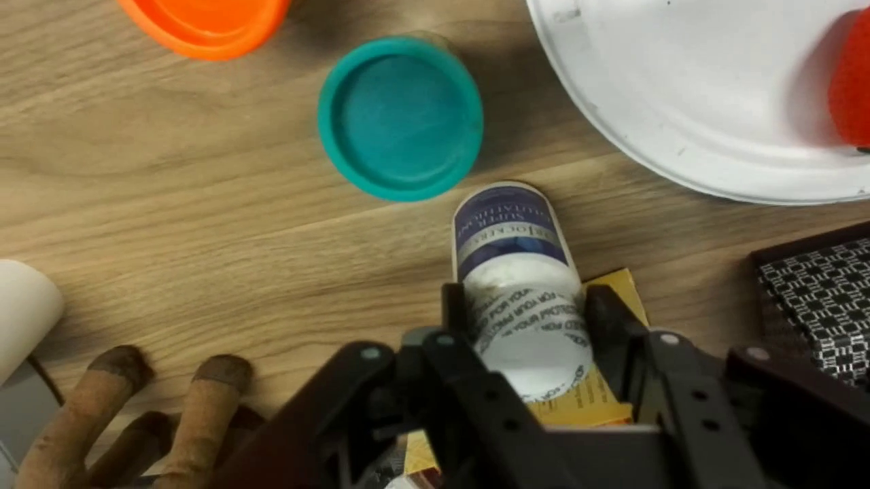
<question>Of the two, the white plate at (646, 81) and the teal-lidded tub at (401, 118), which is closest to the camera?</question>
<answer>the teal-lidded tub</answer>
